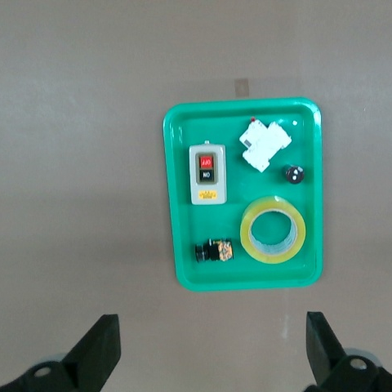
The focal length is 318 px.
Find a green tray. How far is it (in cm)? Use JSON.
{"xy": [180, 270], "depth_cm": 57.1}
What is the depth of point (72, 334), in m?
0.627
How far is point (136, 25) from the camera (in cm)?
52.3
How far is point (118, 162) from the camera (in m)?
0.564
